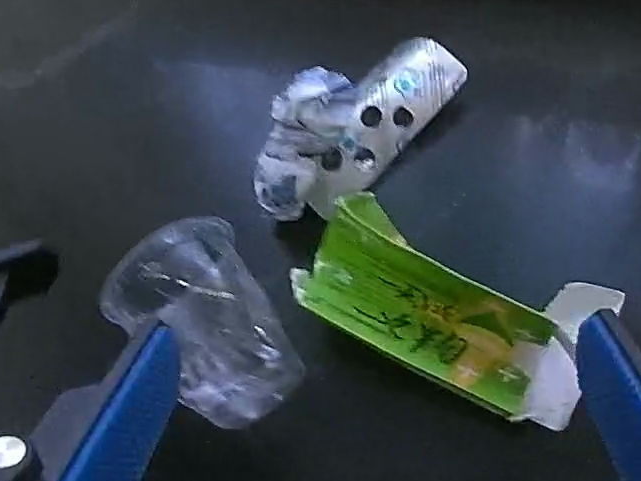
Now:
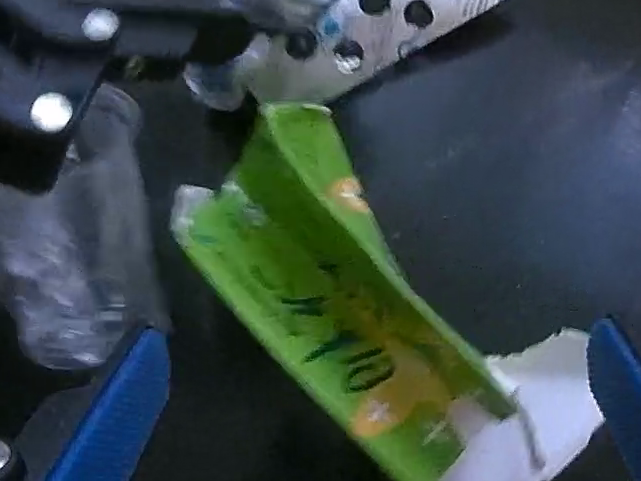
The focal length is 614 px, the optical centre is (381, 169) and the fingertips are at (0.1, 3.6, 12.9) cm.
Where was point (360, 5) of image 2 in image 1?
[362, 122]
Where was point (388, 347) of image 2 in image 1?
[458, 332]
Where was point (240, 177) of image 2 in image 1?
[324, 255]
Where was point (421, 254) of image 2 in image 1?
[465, 266]
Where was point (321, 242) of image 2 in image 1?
[396, 278]
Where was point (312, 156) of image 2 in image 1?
[374, 225]
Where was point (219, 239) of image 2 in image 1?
[326, 297]
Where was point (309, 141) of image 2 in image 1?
[368, 216]
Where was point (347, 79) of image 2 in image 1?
[368, 176]
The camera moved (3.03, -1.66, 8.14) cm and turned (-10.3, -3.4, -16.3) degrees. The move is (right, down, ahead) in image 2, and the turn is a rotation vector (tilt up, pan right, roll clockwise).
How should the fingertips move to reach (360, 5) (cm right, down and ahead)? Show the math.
Match in image 1: (362, 122)
Lens distortion: small
Without the rotation = (362, 122) rotated by (10.3, 3.4, 16.3) degrees = (428, 11)
Parallax in x = 428 - 360 = 68 px
Pixels from centre = 428 - 381 = 47 px
Depth = (focal length * move right - pixels from centre * move ahead) / parallax = (614 * 3.03 - 47 * 8.14) / 68 = (1860.42 - 382.58) / 68 = 1477.84 / 68 = 21.7 cm
Right of the camera: about -0.8 cm
Down from the camera: about -6.0 cm
Offset = (right, down, depth) - fingertips = (-0.8, -6.0, 21.7) - (0.1, 3.6, 12.9) = (-0.9, -9.6, 8.8) cm
Would the fingertips close on that exact spot? no
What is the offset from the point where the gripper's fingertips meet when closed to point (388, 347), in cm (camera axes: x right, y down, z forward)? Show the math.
Match in image 1: (458, 332)
Lens distortion: small
Without the rotation = (458, 332) rotated by (10.3, 3.4, 16.3) degrees = (459, 240)
Parallax in y = 240 - 347 = -107 px
Pixels from centre = 240 - 169 = 71 px
Depth = (focal length * move down - pixels from centre * move ahead) / parallax = (614 * (-1.66) - 71 * 8.14) / (-107) = (-1019.24 - 577.94) / (-107) = -1597.18 / (-107) = 14.9 cm
Right of the camera: about 0.2 cm
Down from the camera: about 4.5 cm
Offset = (right, down, depth) - fingertips = (0.2, 4.5, 14.9) - (0.1, 3.6, 12.9) = (0.1, 0.9, 2.0) cm
Would the fingertips close on that exact spot? no
